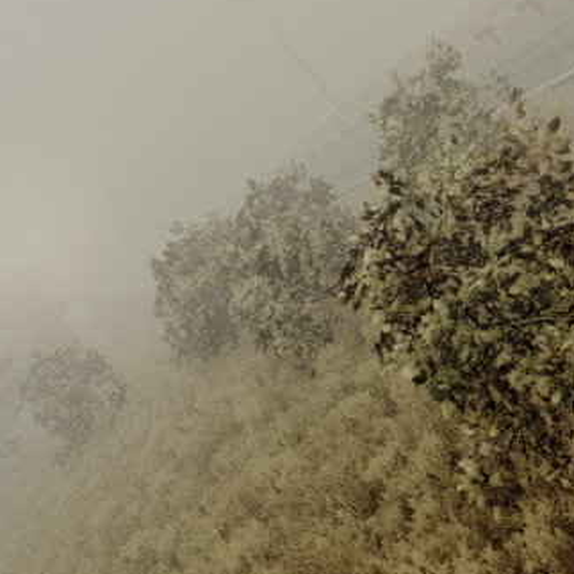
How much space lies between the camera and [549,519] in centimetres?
526

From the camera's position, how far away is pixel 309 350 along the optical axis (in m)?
10.5

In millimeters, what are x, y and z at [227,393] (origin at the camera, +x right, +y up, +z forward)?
(-1405, -2259, 12844)

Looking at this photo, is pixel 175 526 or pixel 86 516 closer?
pixel 175 526

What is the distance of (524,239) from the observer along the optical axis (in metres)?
5.25

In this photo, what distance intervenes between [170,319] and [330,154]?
22.3 meters

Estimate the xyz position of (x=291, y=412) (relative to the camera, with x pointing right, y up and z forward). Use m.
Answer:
(-0.02, -2.11, 10.41)

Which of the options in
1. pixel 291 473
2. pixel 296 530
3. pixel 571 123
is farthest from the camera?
pixel 571 123

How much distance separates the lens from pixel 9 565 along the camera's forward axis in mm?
14362

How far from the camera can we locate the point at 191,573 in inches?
331

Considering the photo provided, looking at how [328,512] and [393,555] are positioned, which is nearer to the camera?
[393,555]

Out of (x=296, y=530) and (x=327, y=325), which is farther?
(x=327, y=325)

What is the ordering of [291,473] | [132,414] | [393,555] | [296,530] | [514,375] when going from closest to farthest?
[514,375] < [393,555] < [296,530] < [291,473] < [132,414]

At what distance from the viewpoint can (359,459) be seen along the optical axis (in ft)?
24.3

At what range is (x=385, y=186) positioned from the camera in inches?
203

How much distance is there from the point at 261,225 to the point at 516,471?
260 inches

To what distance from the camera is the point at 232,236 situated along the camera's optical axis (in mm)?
15167

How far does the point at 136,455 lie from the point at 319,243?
7.48m

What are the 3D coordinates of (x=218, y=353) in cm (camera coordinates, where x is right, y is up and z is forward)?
(-195, -173, 1560)

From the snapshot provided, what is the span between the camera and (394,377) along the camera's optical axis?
8748mm

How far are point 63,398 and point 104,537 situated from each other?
10.2 meters

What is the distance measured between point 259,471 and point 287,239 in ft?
12.8

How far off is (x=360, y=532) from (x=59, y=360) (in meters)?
16.3
